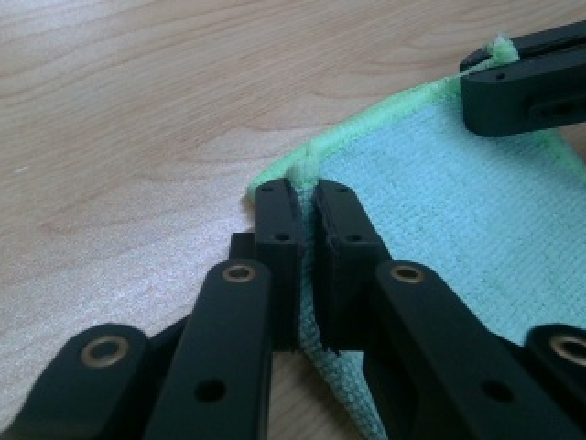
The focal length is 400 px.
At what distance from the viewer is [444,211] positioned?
12.1cm

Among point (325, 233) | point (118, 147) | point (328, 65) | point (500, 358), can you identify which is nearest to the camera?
point (500, 358)

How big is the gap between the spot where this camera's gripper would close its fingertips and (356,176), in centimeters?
2.0

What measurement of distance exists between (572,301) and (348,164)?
75 millimetres

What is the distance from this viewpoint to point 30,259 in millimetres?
93

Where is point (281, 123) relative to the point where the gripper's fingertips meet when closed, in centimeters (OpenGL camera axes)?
(-0.9, 3.3, -1.8)

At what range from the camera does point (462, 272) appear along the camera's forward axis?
4.43 inches

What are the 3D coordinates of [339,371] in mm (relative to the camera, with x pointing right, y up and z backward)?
(11, -36, -94)

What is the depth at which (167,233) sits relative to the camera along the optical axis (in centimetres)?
10.5

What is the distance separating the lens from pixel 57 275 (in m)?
0.094

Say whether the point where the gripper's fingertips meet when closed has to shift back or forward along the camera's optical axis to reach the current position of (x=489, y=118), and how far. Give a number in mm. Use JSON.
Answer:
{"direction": "forward", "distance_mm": 23}

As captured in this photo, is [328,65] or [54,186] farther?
[328,65]

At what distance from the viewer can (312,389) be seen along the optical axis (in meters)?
0.097

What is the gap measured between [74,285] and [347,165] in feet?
0.258

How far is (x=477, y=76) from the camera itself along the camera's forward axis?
134 millimetres

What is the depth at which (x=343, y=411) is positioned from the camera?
0.096 metres

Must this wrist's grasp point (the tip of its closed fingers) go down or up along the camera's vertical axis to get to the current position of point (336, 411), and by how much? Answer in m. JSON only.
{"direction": "down", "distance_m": 0.044}

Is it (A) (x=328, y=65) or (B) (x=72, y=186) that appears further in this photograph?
(A) (x=328, y=65)

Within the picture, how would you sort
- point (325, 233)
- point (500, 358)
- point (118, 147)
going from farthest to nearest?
point (118, 147) > point (325, 233) > point (500, 358)

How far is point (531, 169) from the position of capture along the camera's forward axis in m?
0.143

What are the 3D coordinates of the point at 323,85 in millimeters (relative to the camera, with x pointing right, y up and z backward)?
(11, 48, -141)

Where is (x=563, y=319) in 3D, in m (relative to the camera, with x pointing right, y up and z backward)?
(0.074, -0.028, -0.112)

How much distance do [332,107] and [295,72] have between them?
18 millimetres

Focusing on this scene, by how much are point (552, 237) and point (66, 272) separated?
0.464 ft

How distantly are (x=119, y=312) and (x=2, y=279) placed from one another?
2.8cm

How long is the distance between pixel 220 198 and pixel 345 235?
0.151 ft

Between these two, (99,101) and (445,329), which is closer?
(445,329)
